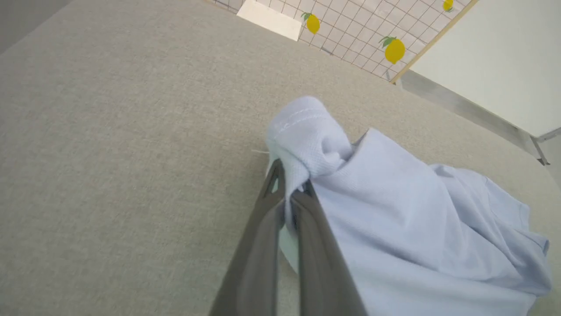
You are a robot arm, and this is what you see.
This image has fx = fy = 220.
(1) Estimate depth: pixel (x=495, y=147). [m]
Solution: 0.443
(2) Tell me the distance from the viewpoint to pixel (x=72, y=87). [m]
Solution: 0.209
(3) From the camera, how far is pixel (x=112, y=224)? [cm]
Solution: 16.8
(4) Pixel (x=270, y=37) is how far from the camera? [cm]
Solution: 34.7
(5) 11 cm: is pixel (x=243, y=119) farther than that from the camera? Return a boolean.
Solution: True
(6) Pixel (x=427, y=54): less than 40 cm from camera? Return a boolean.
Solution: False
